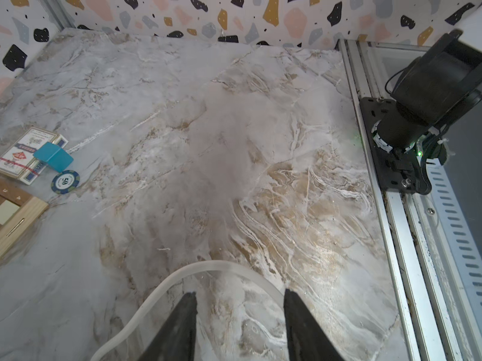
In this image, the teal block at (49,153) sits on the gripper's left.
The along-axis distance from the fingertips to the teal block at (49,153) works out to 9.2 inches.
